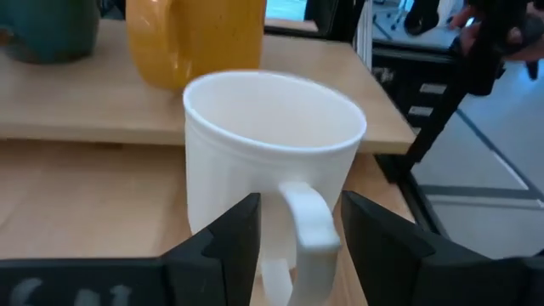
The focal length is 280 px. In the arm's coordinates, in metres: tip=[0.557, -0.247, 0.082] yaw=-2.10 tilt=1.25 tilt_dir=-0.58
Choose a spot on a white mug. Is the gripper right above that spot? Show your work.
White mug: pixel (276, 127)
Where the gripper would land: (272, 294)
Offset right in the picture ~ -0.008 m
Offset up in the picture ~ 0.066 m
Picture right, in the arm's axes = (cos(yaw), sin(yaw)) = (cos(-2.10), sin(-2.10)) = (-0.505, -0.863)
Picture up, in the arm's axes = (-sin(yaw), cos(yaw)) = (0.863, -0.505)
Move = offset right * picture right + offset up * picture up = -0.008 * (-0.505, -0.863) + 0.066 * (0.863, -0.505) = (0.061, -0.026) m
Goal = tip + move = (0.557, -0.247) + (0.061, -0.026) = (0.618, -0.273) m
Length of the move = sqrt(0.061**2 + (-0.026)**2) = 0.066 m
Lined up (within 0.02 m)? 0.066 >= 0.02, so no
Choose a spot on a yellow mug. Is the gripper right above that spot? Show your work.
Yellow mug: pixel (195, 37)
Where the gripper would land: (272, 294)
Offset right in the picture ~ -0.067 m
Offset up in the picture ~ 0.117 m
Picture right, in the arm's axes = (cos(yaw), sin(yaw)) = (cos(-2.10), sin(-2.10)) = (-0.505, -0.863)
Picture up, in the arm's axes = (-sin(yaw), cos(yaw)) = (0.863, -0.505)
Move = offset right * picture right + offset up * picture up = -0.067 * (-0.505, -0.863) + 0.117 * (0.863, -0.505) = (0.135, -0.001) m
Goal = tip + move = (0.557, -0.247) + (0.135, -0.001) = (0.692, -0.248) m
Length of the move = sqrt(0.135**2 + (-0.001)**2) = 0.135 m
Lined up (within 0.02 m)? 0.135 >= 0.02, so no
